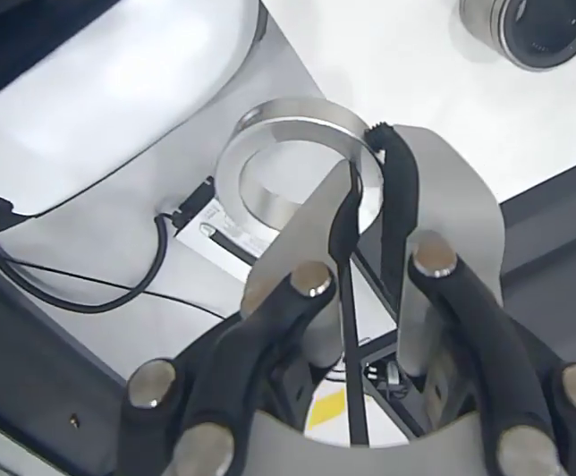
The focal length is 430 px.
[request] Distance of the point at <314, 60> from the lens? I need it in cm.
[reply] 26cm.
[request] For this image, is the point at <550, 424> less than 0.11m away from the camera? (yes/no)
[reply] Yes.
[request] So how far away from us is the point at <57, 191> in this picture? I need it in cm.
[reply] 62cm.
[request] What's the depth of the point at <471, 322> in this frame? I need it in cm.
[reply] 8cm.
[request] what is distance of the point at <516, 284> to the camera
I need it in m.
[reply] 0.61m.
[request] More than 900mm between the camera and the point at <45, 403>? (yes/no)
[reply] Yes.
